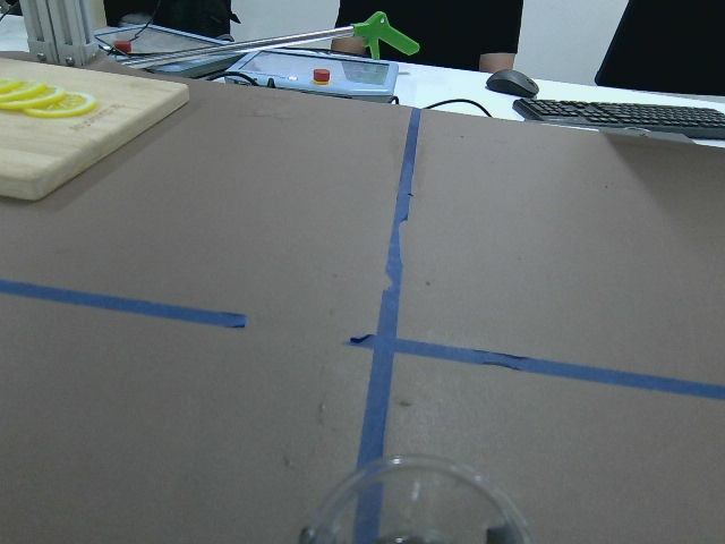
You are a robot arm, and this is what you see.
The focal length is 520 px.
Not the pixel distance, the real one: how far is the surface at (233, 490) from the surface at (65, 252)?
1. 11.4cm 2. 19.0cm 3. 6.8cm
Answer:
2.
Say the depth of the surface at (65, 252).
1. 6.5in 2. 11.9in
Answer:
2.
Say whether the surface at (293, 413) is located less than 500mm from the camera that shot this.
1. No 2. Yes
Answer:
2.
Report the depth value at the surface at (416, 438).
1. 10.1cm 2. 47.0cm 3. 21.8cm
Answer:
3.
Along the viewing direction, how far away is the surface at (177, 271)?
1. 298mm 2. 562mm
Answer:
1.
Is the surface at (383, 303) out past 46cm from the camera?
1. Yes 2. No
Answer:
2.
